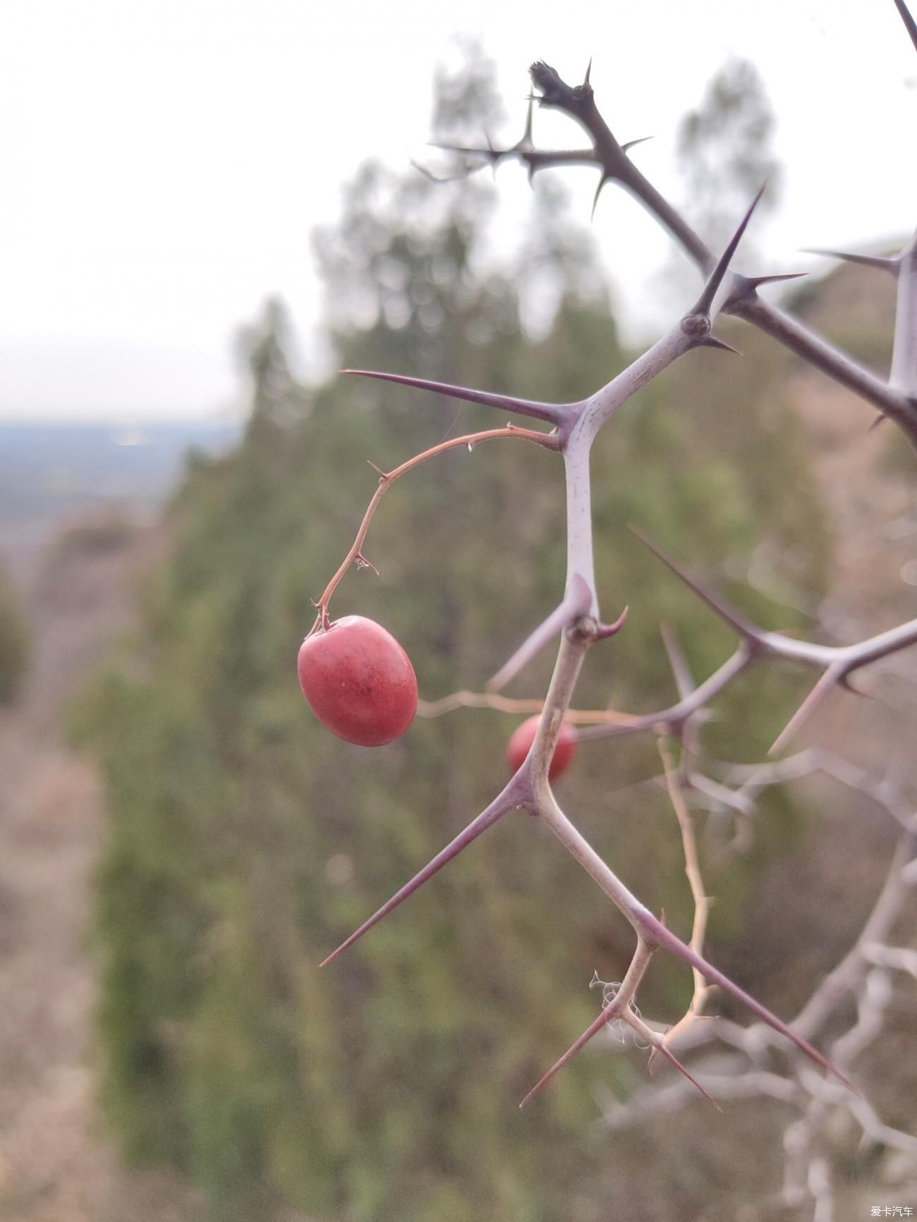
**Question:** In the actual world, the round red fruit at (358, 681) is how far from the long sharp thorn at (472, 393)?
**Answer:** The distance separating the round red fruit at (358, 681) and the long sharp thorn at (472, 393) is roughly 35 millimetres.

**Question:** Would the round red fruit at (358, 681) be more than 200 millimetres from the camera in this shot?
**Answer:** No

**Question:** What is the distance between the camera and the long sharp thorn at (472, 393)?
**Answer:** The depth at the long sharp thorn at (472, 393) is 112 millimetres.

